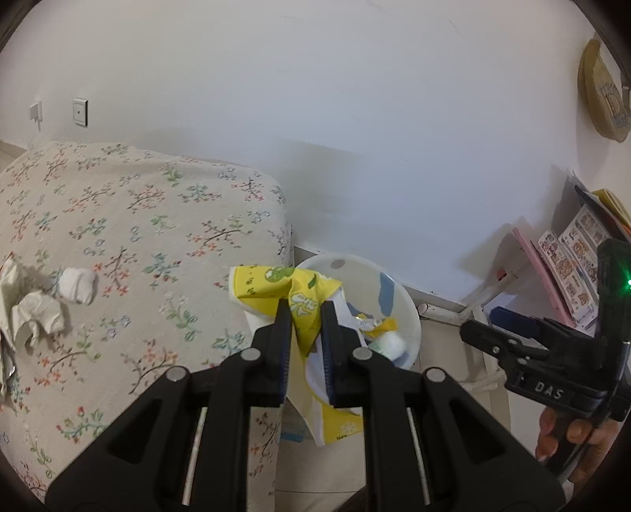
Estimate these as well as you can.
Does the surface at <348, 446> fall at a range of less than 600 mm from the camera? Answer: yep
Does the surface at <147, 277> fall at a range of less than 400 mm from the camera? Answer: yep
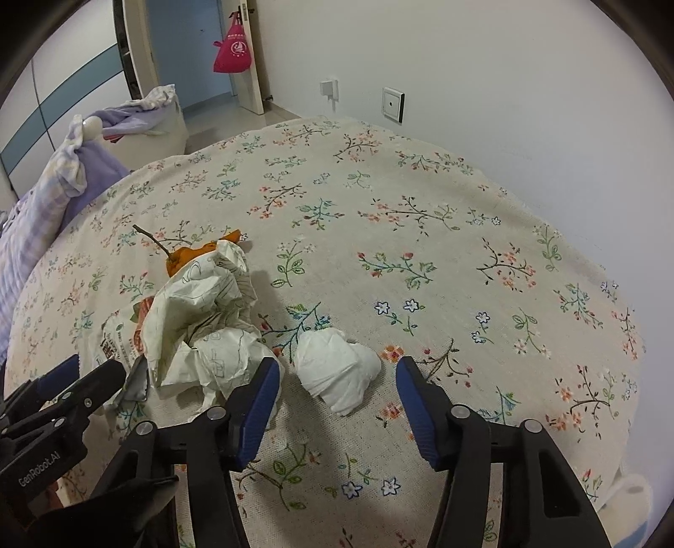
Does the surface at <468, 401> fall at a range of less than 60 mm from the camera? Answer: nope
Does the surface at <193, 367> fall at a range of less than 60 mm from the camera? Answer: nope
